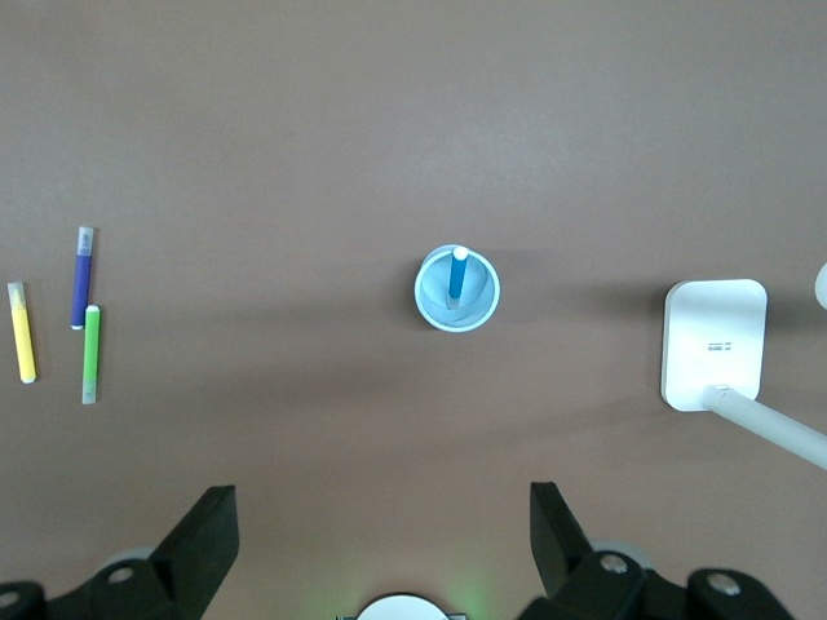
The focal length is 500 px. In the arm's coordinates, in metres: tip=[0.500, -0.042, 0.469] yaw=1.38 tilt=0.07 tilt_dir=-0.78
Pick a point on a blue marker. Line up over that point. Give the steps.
Blue marker: at (460, 252)
Spot straight below the gripper: (418, 294)
Gap right in the picture ≈ 0.047 m
Gap up in the picture ≈ 0.058 m
Picture right, in the arm's axes = (cos(yaw), sin(yaw)) = (cos(1.38), sin(1.38)) = (0.190, 0.982)
Picture up, in the arm's axes = (-sin(yaw), cos(yaw)) = (-0.982, 0.190)
Move = gap right × picture right + gap up × picture up = 0.047 × (0.190, 0.982) + 0.058 × (-0.982, 0.190) = (-0.048, 0.057) m
Target = tip + move = (0.500, -0.042) + (-0.048, 0.057) = (0.452, 0.015) m
Length of the move = √((-0.048)² + 0.057²) = 0.075 m
Lined up already (within 0.02 m)? 0.075 ≥ 0.02, so no
